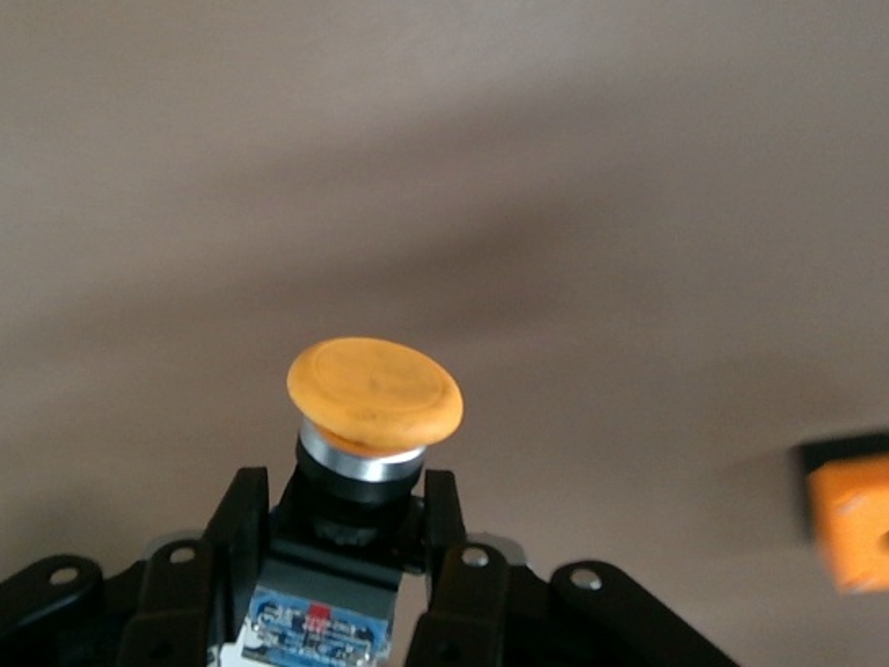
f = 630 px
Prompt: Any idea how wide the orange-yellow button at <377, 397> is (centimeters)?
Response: Roughly 3.6 centimeters.

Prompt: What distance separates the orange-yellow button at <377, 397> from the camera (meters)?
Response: 0.130 meters, roughly.

